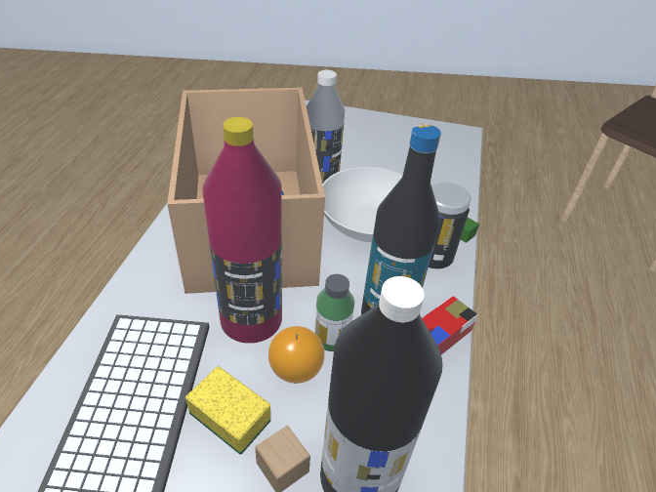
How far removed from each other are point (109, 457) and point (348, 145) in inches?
28.65

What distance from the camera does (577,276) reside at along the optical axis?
6.806 feet

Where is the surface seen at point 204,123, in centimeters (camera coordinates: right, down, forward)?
(-21.5, -21.3, 90.0)

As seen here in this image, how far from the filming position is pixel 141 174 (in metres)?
2.396

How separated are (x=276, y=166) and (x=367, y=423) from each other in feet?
2.118

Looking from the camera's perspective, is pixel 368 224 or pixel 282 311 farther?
pixel 368 224

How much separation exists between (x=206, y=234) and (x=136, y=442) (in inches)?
10.51

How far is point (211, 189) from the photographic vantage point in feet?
1.815

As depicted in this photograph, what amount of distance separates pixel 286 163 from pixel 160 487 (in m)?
0.605

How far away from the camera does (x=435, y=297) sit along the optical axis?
0.789 meters

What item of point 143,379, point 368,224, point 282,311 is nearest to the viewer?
point 143,379

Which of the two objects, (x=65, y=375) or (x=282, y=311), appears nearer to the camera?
(x=65, y=375)

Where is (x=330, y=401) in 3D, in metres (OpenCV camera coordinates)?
(0.002, 0.137, 0.461)

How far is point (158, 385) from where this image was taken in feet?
2.080

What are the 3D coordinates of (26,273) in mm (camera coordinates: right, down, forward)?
(-1132, 104, 1913)

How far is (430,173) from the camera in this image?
1.892 ft

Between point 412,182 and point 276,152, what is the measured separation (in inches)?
17.19

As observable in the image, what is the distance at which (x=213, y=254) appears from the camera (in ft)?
2.023

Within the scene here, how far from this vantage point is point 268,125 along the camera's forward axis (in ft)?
3.019

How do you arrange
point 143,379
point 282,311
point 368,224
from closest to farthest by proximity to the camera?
point 143,379, point 282,311, point 368,224

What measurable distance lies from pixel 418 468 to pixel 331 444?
16.0cm

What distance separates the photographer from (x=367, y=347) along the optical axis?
0.393 m
